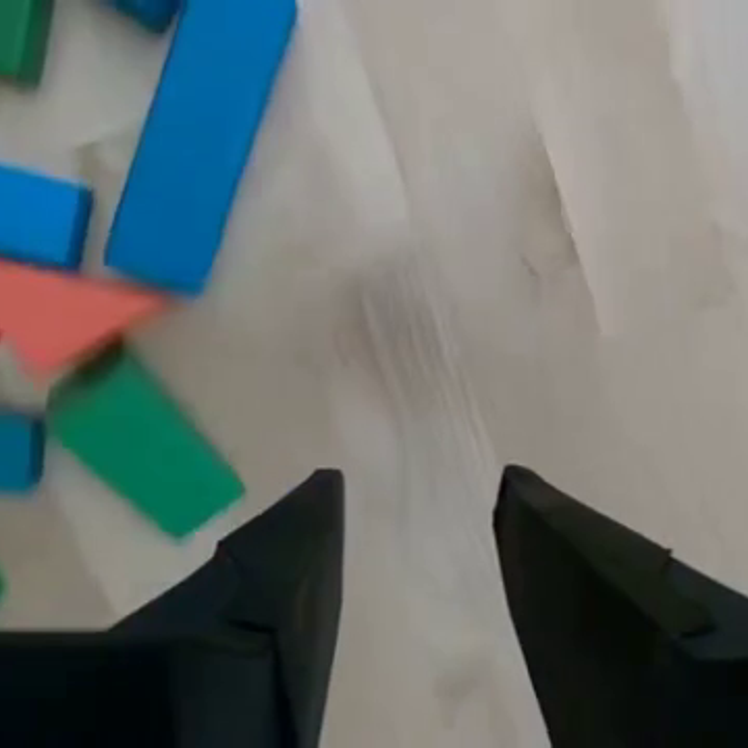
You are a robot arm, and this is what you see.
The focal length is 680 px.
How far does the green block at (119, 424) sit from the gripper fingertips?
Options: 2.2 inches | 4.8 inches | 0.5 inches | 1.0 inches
4.8 inches
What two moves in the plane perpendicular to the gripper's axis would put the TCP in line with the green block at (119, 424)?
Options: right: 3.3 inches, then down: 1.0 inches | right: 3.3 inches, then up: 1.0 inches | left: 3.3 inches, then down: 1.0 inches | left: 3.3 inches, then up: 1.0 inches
left: 3.3 inches, then down: 1.0 inches
